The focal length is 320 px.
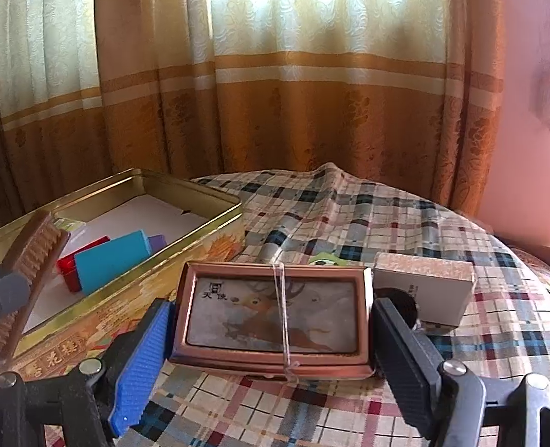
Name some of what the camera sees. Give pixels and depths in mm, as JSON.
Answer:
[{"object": "deer case", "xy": [274, 315], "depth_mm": 108}]

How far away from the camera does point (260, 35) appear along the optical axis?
0.638 m

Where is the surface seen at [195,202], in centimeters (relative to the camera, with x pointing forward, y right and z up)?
(35.6, -9.2, 2.4)

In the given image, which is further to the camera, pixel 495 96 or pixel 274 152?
pixel 274 152

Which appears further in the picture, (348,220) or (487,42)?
(487,42)

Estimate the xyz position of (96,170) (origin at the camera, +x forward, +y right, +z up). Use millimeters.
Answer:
(907, -582, 172)

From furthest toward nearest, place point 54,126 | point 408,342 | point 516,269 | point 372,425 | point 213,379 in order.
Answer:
point 54,126
point 516,269
point 213,379
point 372,425
point 408,342

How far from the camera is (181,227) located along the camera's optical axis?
0.340 metres

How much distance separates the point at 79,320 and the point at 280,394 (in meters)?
0.138

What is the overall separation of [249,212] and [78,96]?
0.837 meters

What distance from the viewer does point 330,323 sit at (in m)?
0.105

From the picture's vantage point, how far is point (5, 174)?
111.2 cm

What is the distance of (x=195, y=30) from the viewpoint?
0.613 meters

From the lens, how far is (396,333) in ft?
0.299

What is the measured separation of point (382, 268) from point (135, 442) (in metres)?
0.200

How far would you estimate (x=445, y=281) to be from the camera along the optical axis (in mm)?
196

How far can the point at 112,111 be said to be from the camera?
678 millimetres

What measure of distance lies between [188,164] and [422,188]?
587mm
